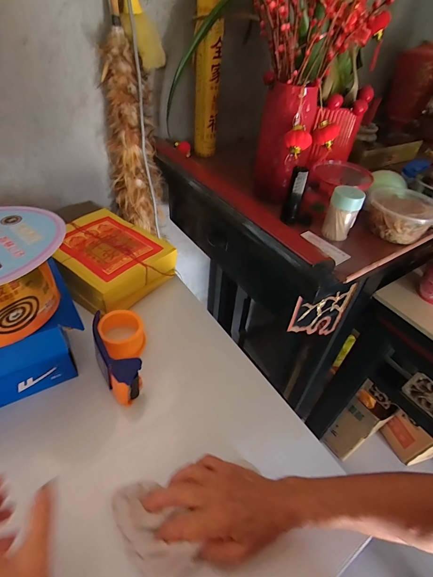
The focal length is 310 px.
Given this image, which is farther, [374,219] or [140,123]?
[140,123]

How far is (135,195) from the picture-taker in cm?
72.9

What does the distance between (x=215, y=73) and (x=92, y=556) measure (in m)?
0.829

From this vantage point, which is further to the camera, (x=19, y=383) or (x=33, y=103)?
(x=33, y=103)

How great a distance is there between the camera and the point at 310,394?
116.3 cm

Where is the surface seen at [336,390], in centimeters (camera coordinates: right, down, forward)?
(36.9, 31.4, 95.4)

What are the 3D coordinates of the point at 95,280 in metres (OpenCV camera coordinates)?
(-0.205, -0.013, 0.526)

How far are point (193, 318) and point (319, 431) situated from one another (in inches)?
27.92

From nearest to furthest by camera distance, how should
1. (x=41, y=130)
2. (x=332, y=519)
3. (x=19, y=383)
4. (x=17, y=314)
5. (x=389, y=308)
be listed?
1. (x=332, y=519)
2. (x=17, y=314)
3. (x=19, y=383)
4. (x=41, y=130)
5. (x=389, y=308)

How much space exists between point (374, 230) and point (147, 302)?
1.466 feet

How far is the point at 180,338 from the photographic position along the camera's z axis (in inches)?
22.37

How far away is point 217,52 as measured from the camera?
0.638m

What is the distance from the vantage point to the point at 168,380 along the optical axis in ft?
1.700

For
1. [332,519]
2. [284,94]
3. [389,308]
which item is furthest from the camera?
[389,308]

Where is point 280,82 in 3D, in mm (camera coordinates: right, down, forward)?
(101, -325, 490)

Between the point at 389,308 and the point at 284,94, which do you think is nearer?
the point at 284,94

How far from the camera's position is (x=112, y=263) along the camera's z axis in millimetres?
565

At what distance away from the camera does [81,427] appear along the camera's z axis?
45.2 cm

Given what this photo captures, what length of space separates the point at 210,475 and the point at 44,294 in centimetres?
28.7

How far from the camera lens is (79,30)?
21.56 inches

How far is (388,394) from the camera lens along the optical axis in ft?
2.645

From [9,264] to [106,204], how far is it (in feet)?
1.627

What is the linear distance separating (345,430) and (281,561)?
971 mm
